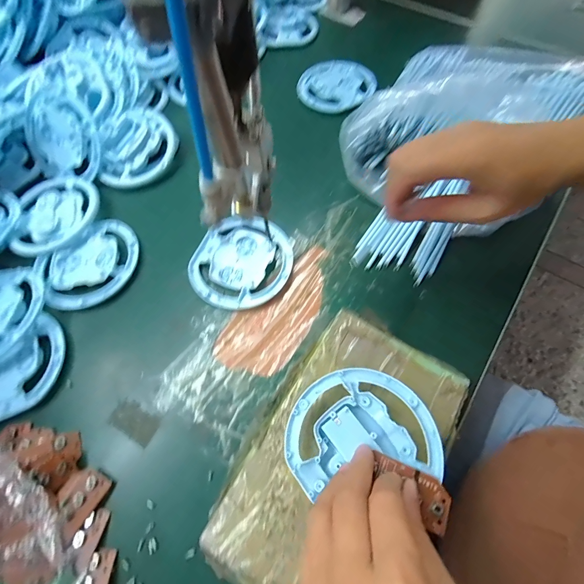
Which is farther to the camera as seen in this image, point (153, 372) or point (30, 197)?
point (30, 197)

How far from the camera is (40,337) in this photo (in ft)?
0.979

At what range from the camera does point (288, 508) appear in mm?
221

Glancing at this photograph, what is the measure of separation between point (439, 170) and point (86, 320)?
336 millimetres

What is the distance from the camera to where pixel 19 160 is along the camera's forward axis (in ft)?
1.234

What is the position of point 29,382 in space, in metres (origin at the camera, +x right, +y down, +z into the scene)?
(-0.234, 0.081, 0.280)

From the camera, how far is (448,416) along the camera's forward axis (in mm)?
244

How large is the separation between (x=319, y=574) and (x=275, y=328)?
0.185 meters

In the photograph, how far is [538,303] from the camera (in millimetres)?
1126

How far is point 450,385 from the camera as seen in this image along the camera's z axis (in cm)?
25.2

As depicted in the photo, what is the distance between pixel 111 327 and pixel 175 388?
9.7cm

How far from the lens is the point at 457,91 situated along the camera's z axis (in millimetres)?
299

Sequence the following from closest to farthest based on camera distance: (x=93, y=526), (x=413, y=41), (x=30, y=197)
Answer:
(x=93, y=526), (x=30, y=197), (x=413, y=41)

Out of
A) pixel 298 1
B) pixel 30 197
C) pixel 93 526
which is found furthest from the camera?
pixel 298 1

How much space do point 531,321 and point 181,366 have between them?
1.249 meters

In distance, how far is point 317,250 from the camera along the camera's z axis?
0.339m

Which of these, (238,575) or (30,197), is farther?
(30,197)

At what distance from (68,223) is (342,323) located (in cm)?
31.8

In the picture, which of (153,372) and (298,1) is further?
(298,1)

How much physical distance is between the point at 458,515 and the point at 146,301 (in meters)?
0.370

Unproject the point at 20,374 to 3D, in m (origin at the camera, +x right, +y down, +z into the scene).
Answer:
(-0.246, 0.074, 0.284)

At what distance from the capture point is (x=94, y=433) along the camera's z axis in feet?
0.873

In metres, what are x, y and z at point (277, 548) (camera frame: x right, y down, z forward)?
(-0.010, 0.173, 0.211)
